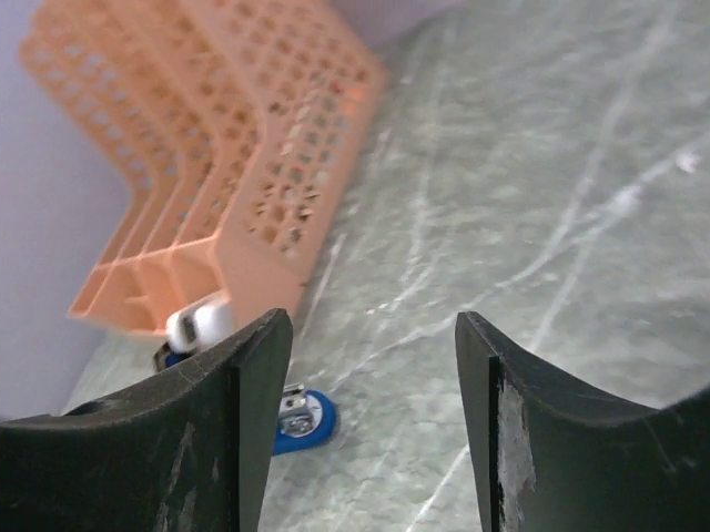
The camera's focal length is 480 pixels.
Which one is less deep in the scene, the surface at (23, 290) or the surface at (381, 110)? The surface at (381, 110).
Which one is less deep in the scene, the surface at (448, 104) or the surface at (498, 325)? The surface at (498, 325).
Which one is less deep in the scene, the surface at (113, 214) or the surface at (251, 255)? The surface at (251, 255).
From this vantage point, how far off is the surface at (440, 283) (mm)? 305 mm.
How far are the surface at (23, 290) and the surface at (440, 283) from each other (mm)? 661 mm.
The surface at (498, 325) to the surface at (251, 255), how far (mm)? 207 mm.
